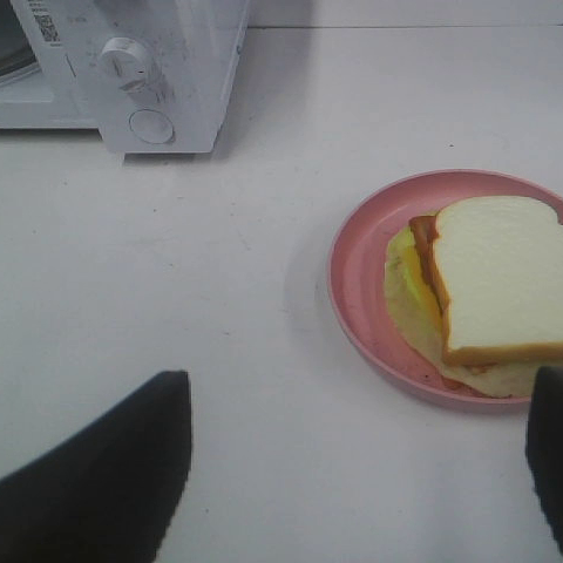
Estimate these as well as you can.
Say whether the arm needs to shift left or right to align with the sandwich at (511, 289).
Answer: right
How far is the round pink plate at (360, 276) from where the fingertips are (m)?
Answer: about 0.320 m
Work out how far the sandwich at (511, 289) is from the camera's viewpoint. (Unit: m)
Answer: about 0.376 m
